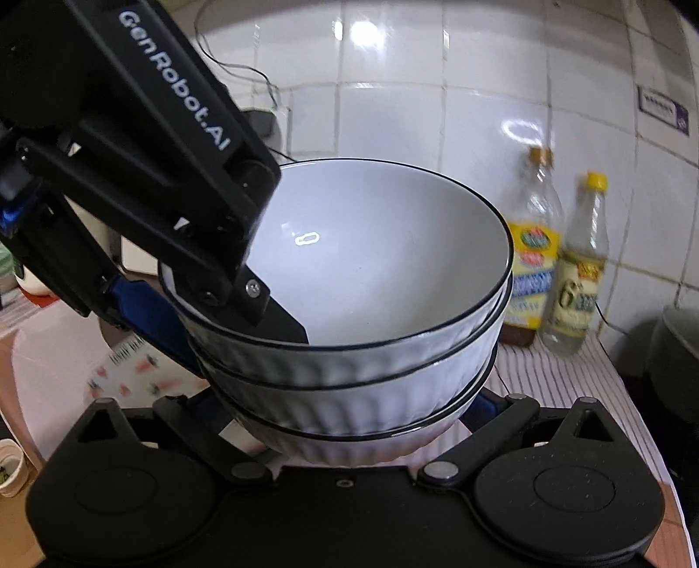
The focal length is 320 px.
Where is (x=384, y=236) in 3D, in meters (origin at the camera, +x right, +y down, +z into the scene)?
(0.018, -0.030, 0.139)

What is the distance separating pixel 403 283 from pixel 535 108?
0.398 m

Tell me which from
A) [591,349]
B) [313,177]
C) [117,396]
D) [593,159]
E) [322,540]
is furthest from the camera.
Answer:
[591,349]

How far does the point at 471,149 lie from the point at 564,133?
5.69 inches

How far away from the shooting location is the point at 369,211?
13.8 centimetres

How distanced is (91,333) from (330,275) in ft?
1.371

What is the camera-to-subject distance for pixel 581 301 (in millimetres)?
342

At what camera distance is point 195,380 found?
0.894ft

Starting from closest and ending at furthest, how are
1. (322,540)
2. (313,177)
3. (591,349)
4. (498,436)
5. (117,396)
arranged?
(322,540), (498,436), (313,177), (117,396), (591,349)

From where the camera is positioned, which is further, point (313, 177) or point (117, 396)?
point (117, 396)

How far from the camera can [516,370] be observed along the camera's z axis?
342 mm

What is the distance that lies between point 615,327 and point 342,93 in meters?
0.563

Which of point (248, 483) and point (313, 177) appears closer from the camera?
point (248, 483)

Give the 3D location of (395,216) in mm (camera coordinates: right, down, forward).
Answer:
(23, -38, 135)

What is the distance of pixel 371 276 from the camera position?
142mm

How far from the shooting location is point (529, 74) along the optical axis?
0.308m

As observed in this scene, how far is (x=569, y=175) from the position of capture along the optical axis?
0.345 m

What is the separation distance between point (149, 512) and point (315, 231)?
12.4 cm

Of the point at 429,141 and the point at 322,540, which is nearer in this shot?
the point at 322,540

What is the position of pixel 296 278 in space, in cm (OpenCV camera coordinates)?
(-2.0, -1.1, 14.0)

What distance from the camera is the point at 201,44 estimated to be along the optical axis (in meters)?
0.416

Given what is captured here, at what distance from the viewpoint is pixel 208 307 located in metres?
0.079

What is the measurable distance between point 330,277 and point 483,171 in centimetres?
35.8
